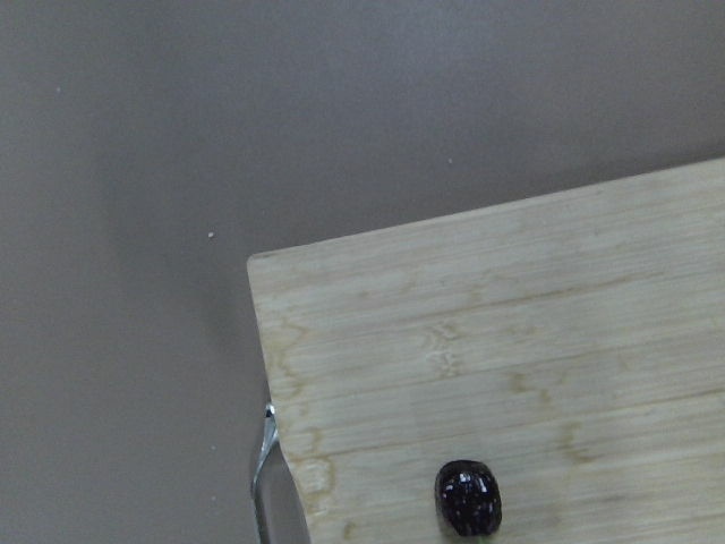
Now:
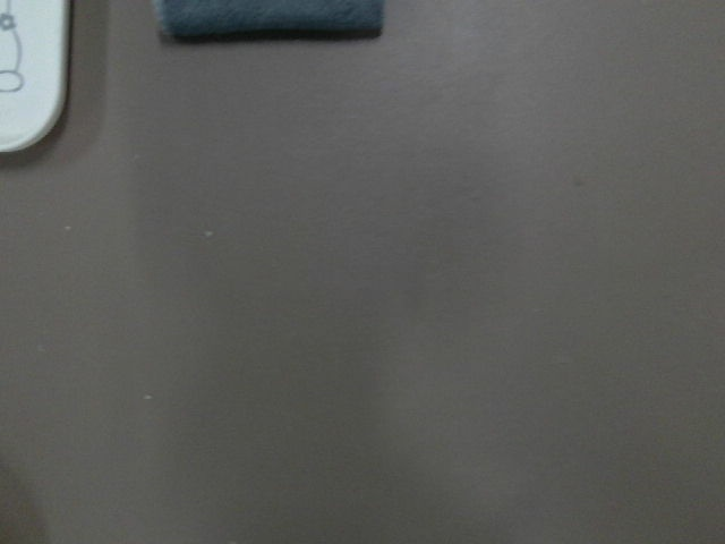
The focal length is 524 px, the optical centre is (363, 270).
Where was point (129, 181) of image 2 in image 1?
out of view
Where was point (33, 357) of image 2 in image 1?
out of view
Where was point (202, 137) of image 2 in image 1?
out of view
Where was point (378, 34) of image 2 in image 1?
out of view
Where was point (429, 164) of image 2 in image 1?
out of view
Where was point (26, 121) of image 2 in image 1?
out of view
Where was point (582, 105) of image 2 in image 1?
out of view
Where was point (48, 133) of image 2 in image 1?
out of view
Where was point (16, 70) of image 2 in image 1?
out of view
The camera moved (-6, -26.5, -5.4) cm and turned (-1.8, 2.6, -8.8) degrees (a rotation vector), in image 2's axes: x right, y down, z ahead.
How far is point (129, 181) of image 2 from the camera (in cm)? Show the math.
Same point in image 1: out of view, so can't triangulate
Estimated depth ~ 29.3 cm
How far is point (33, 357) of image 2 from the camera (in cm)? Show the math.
Same point in image 1: out of view, so can't triangulate
Estimated depth ~ 29.6 cm
